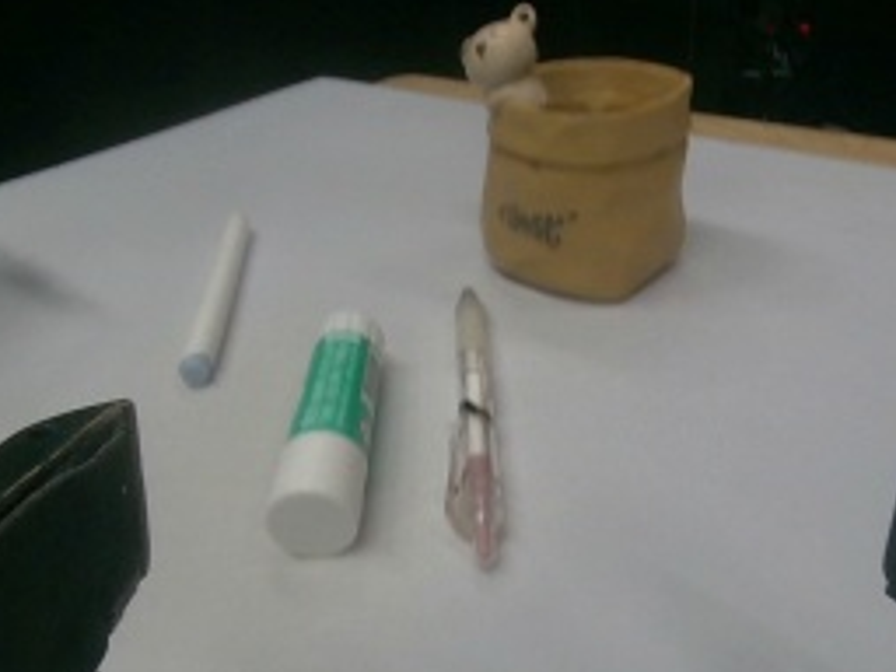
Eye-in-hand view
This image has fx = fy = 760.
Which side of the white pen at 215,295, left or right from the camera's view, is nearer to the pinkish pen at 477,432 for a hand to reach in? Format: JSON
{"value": "right"}

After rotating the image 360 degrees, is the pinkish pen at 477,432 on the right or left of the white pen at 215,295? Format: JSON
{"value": "right"}

